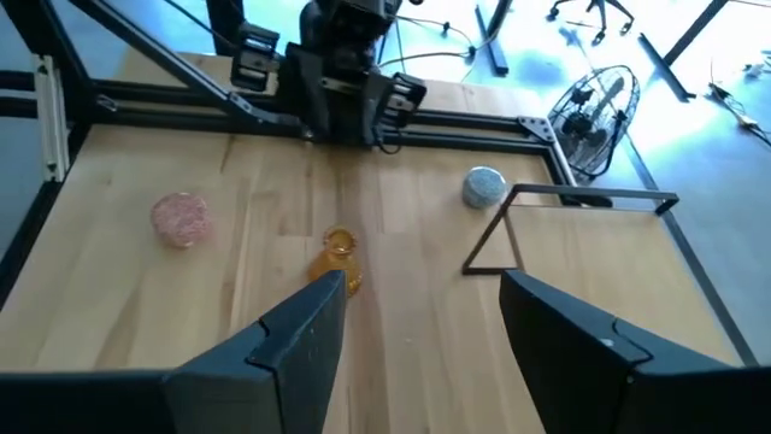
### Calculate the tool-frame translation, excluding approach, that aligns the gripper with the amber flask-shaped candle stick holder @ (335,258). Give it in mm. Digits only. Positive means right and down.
(-76, 143)

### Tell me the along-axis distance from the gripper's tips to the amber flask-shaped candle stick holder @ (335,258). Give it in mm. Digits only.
301

